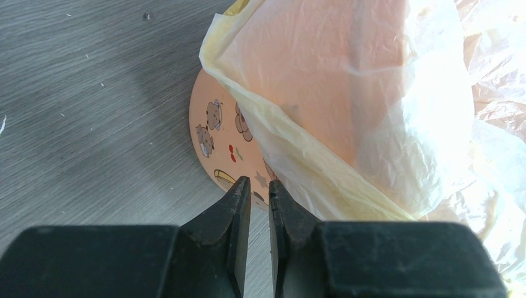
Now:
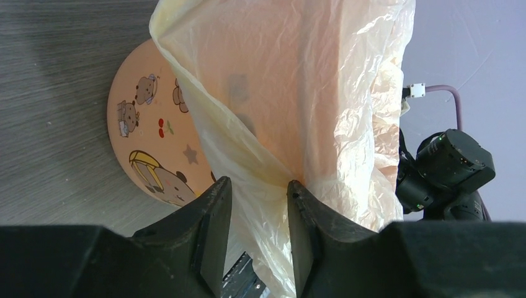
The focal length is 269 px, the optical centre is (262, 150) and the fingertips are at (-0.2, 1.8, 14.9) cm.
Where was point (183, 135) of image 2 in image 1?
[251, 162]
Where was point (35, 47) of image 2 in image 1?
[130, 82]
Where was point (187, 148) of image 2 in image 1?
[257, 174]
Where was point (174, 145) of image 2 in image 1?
[246, 170]
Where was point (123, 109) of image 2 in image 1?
[200, 132]
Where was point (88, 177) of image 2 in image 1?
[187, 183]
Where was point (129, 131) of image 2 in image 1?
[209, 153]
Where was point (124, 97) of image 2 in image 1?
[199, 121]
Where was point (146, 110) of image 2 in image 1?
[217, 136]
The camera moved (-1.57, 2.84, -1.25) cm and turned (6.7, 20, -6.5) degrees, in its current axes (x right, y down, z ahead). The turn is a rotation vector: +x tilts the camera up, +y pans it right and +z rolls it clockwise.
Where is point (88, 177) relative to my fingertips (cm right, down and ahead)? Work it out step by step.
Same point in image 1: (187, 183)
Lens distortion: small
Corrected for the turn = (187, 183) rotated by (-6.7, -20, 6.5) degrees = (60, 209)
Shift in y = 209 − 177 = 32 px
Pixels from centre = 209 − 150 = 59 px
Depth = (focal length × move down − pixels from centre × move ahead) ÷ shift = (269 × 2.84 − 59 × (-1.25)) ÷ 32 = (763.96 − (-73.75)) ÷ 32 = 837.71 ÷ 32 = 26.2 cm
Right of the camera ≈ -17.2 cm
Down from the camera ≈ 2.6 cm
Offset = (right, down, depth) − fingertips = (-17.2, 2.6, 26.2) − (-0.2, 1.8, 14.9) = (-17.0, 0.8, 11.3) cm
Between the fingers? no
